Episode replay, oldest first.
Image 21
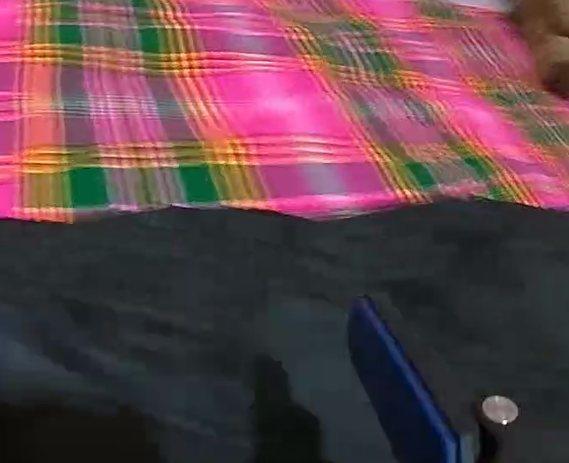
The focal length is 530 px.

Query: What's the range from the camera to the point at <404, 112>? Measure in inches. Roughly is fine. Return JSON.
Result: {"result_in": 21}
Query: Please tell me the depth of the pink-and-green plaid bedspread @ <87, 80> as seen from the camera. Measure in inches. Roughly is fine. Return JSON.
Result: {"result_in": 16}
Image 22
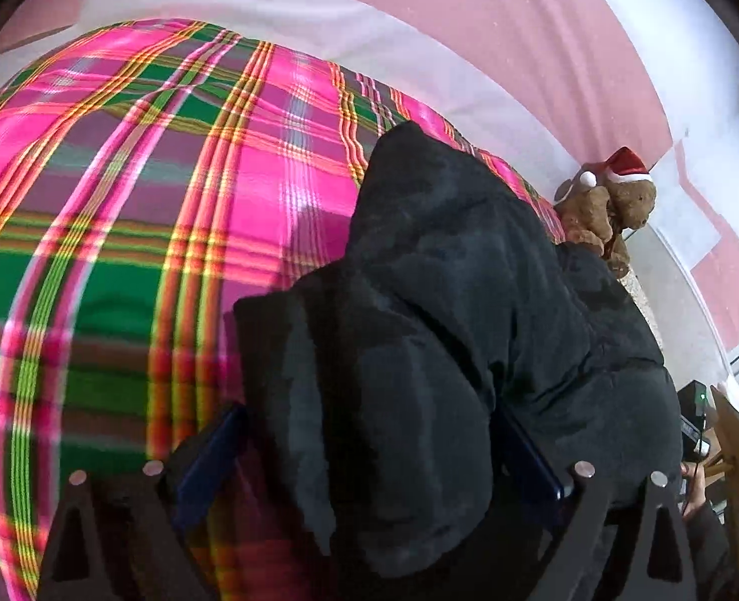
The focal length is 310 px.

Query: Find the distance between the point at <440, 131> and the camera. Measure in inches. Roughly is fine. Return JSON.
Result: {"result_in": 22}
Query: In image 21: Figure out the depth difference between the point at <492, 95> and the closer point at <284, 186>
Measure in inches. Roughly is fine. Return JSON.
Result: {"result_in": 10}
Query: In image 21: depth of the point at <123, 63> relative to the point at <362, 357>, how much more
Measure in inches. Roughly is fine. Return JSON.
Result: {"result_in": 12}
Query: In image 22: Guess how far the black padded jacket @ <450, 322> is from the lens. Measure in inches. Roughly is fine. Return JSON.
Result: {"result_in": 3}
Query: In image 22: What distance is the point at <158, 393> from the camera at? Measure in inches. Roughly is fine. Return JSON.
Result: {"result_in": 4}
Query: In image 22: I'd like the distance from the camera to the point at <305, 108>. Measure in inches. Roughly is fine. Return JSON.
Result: {"result_in": 11}
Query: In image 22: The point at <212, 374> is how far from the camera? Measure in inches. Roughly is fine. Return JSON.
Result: {"result_in": 4}
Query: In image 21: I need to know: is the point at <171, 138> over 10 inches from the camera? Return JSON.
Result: {"result": true}
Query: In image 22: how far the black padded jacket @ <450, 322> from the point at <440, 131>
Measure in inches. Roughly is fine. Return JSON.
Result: {"result_in": 24}
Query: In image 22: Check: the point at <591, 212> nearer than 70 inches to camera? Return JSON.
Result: {"result": true}
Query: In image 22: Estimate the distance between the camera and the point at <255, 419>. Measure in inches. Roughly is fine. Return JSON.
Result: {"result_in": 4}
